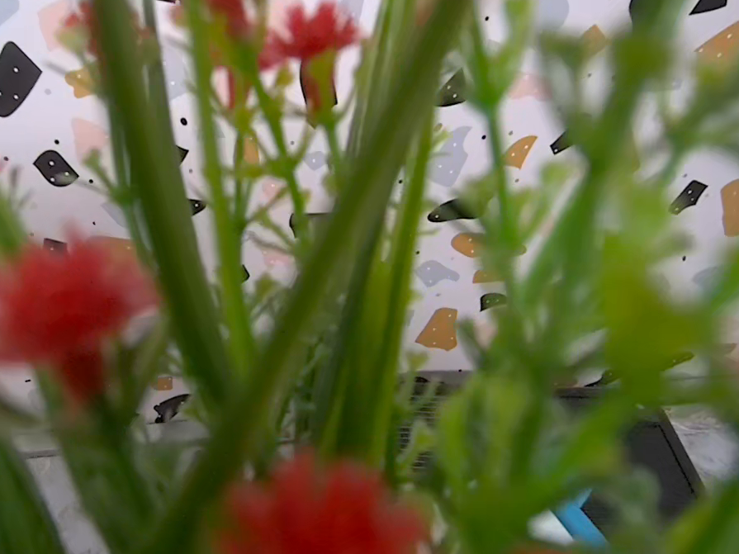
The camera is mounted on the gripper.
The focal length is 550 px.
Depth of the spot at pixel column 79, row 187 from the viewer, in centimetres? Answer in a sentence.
The distance from the camera to the spot at pixel column 79, row 187 is 36.4 centimetres.
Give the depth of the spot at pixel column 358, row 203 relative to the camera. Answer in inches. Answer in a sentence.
Along the camera's viewing axis, the spot at pixel column 358, row 203 is 3.0 inches out.
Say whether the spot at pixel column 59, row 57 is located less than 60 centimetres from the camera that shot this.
Yes.
